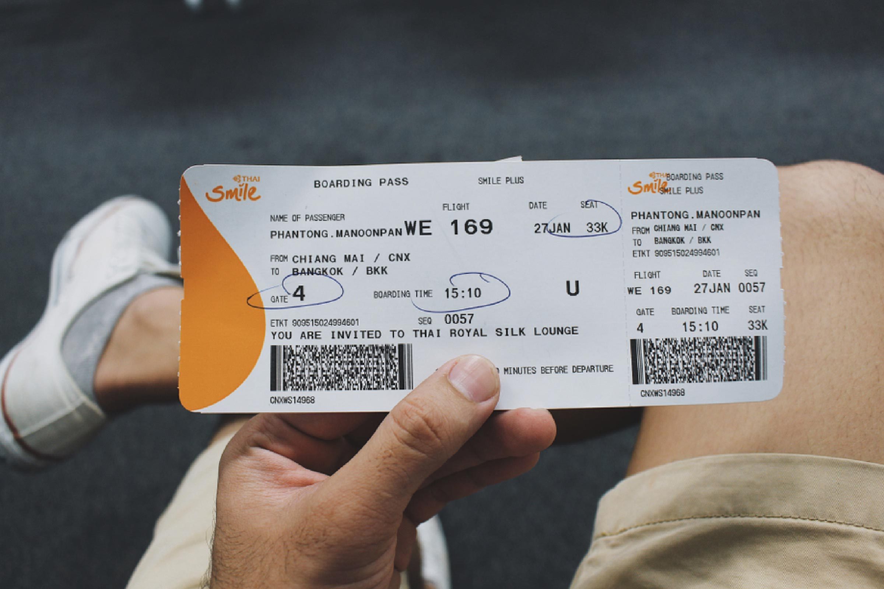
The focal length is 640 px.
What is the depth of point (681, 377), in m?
0.216
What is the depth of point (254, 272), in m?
0.216
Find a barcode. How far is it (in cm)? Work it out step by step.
Location: (341, 366)
Opposite edges: (270, 368), (412, 366)
Apparent span = √((412 − 270)² + (368 − 366)²) = 142 px
Actual span ≈ 4.8 cm
Depth = focal length × actual span ÷ apparent span = 640 × 4.8 ÷ 142 = 21.6 cm
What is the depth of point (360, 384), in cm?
21.7
